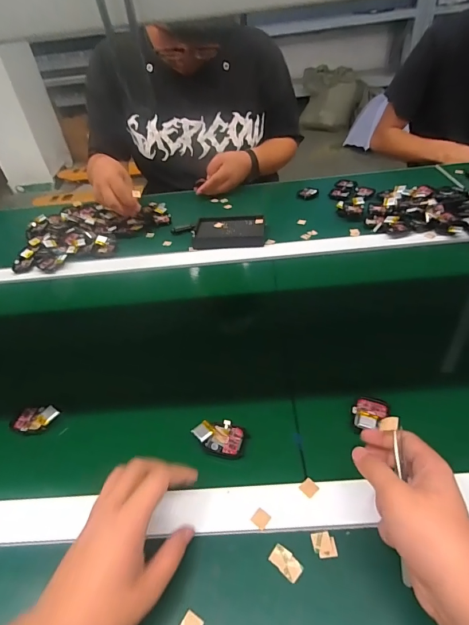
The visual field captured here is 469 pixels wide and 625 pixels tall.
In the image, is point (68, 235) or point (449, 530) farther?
point (68, 235)

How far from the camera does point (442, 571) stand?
239mm

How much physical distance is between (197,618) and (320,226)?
0.64 meters

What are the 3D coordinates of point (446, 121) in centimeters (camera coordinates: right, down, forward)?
(61.8, -55.8, 109.3)

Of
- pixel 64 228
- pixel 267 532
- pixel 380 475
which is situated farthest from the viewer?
pixel 64 228

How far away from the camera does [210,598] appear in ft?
1.00

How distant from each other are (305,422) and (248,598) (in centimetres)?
17.3

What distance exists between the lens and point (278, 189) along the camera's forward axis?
34.78 inches

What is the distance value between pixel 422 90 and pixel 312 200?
591 millimetres

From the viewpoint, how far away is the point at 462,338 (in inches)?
32.01

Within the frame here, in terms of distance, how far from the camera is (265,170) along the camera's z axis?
1.08 meters

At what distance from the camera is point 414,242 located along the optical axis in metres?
0.68

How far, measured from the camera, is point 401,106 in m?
1.13

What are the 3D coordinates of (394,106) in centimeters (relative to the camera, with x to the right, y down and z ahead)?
(48.3, -62.3, 113.4)

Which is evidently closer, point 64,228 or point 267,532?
point 267,532

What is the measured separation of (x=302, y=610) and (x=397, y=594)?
0.08 metres

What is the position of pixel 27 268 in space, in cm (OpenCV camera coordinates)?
(-39.0, -8.3, 70.5)

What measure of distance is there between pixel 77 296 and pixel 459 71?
3.781 ft

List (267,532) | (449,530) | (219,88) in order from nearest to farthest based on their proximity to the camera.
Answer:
(449,530)
(267,532)
(219,88)

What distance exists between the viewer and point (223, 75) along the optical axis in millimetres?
862

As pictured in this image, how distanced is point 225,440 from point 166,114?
816 millimetres

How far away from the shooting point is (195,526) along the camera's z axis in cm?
33.9

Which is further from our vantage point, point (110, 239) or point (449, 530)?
point (110, 239)
